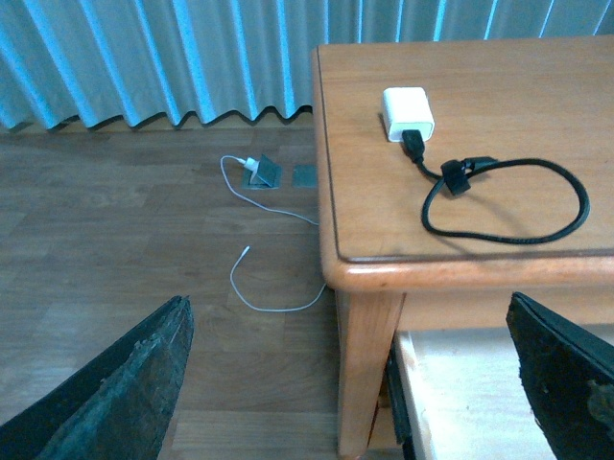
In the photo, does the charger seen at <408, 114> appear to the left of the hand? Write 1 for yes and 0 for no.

0

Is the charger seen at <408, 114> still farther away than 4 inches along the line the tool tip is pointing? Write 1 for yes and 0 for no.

1

